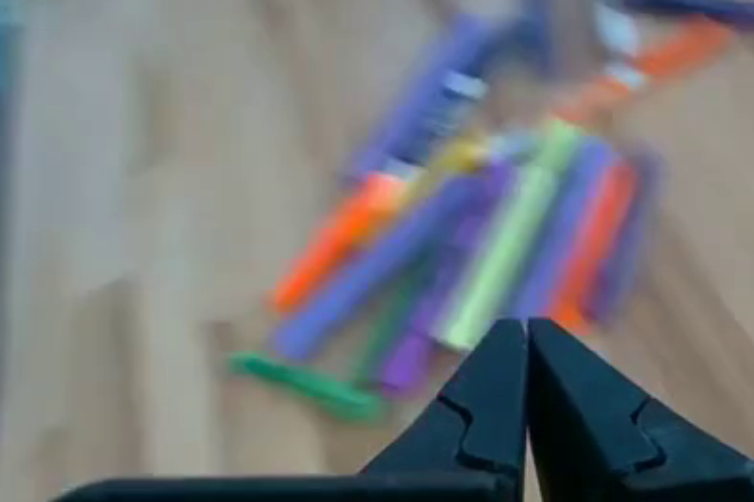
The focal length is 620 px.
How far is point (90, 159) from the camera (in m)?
0.408
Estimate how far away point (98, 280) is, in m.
0.358
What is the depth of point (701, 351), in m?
0.248
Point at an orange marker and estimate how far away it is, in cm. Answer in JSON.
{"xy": [615, 196], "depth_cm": 28.1}
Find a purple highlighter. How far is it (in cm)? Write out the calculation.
Pixel: (402, 244)
Opposite edges: (280, 353), (471, 176)
Apparent size = sqrt((471 - 280)^2 + (353 - 176)^2) = 260 px
Real size: about 12.2 cm
Distance from the camera = focal length * real size / apparent size = 620 * 12.2 / 260 = 29.1 cm
